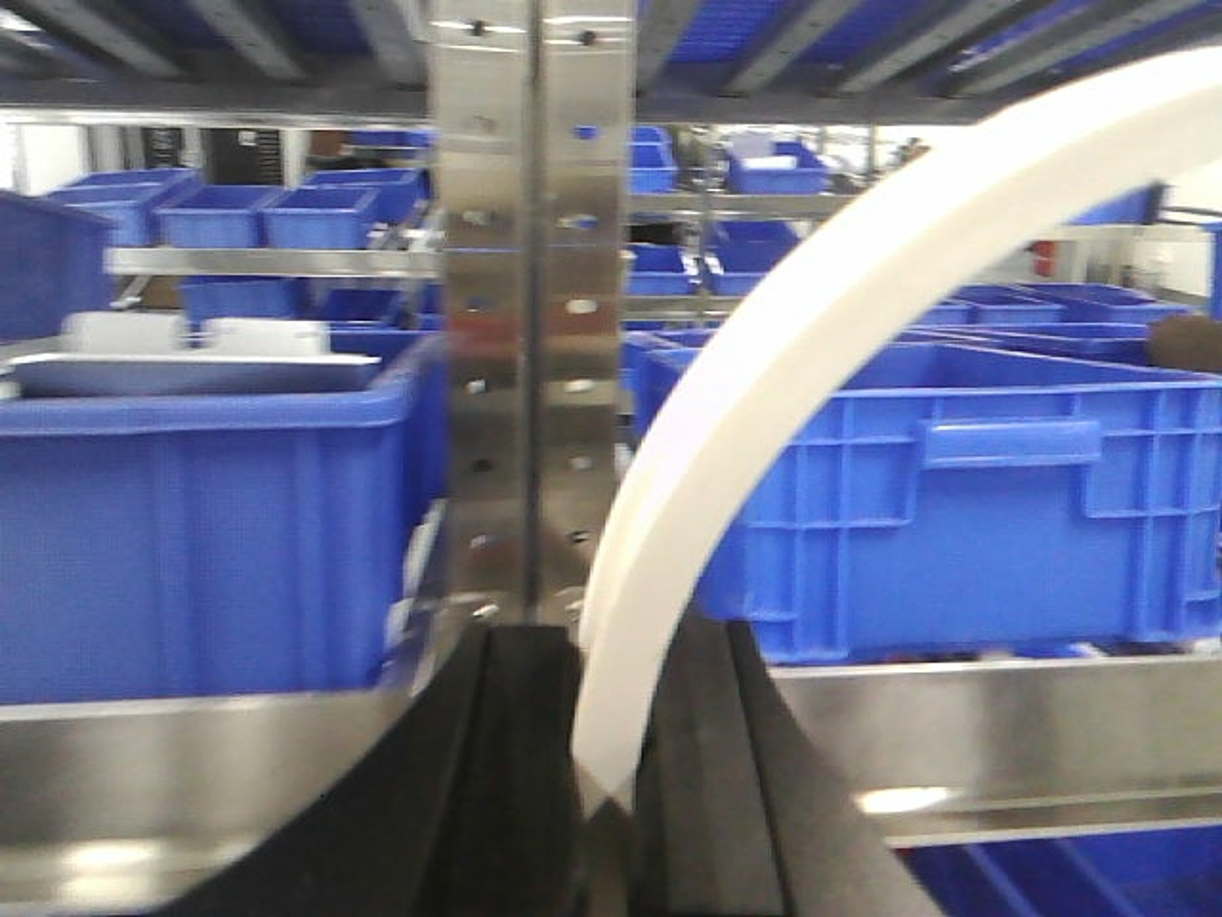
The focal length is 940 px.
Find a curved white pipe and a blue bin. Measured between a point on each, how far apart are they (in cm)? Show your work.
Curved white pipe: pixel (1114, 132), depth ≈ 8.5 cm
Blue bin: pixel (201, 545), depth ≈ 46.7 cm
Difference in the image plane ≈ 25.5 cm
Depth difference = 46.7 - 8.5 = 38.2 cm
Distance = √(difference in the image plane² + depth difference²) = √(25.5² + 38.2²) = 45.9 cm
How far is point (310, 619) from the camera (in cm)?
48.6
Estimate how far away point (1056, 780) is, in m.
0.535
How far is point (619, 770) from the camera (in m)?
0.093
